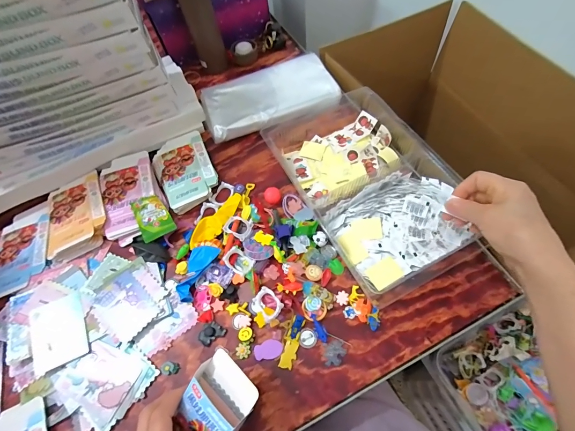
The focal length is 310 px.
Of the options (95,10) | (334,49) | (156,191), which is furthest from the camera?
(334,49)

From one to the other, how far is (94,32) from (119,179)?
8.72 inches

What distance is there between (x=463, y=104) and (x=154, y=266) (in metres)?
0.820

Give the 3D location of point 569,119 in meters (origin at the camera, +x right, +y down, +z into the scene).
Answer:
(0.555, -0.190, 0.602)

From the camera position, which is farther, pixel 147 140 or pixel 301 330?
pixel 147 140

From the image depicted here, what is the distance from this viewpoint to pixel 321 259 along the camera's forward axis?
43.9cm

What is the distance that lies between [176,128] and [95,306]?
0.322 m

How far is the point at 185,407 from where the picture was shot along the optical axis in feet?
1.029

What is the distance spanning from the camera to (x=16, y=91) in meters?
0.404

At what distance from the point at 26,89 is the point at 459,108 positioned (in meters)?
0.900

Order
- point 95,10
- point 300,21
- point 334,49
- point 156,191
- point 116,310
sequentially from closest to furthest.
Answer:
point 95,10, point 116,310, point 156,191, point 334,49, point 300,21

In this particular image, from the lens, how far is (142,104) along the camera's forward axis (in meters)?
0.496

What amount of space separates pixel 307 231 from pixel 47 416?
1.299ft

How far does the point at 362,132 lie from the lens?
54.3 centimetres

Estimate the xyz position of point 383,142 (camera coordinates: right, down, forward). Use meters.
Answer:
(0.166, -0.126, 0.531)

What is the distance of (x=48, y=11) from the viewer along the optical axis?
0.347 m

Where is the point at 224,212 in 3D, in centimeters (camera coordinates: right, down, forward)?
(-10.0, -0.5, 48.4)

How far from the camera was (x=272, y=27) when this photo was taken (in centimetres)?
71.8

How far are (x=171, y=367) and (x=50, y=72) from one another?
1.354ft

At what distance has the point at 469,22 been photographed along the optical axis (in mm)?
680

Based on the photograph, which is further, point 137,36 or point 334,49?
point 334,49

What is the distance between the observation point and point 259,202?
485mm

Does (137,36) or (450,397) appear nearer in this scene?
(137,36)
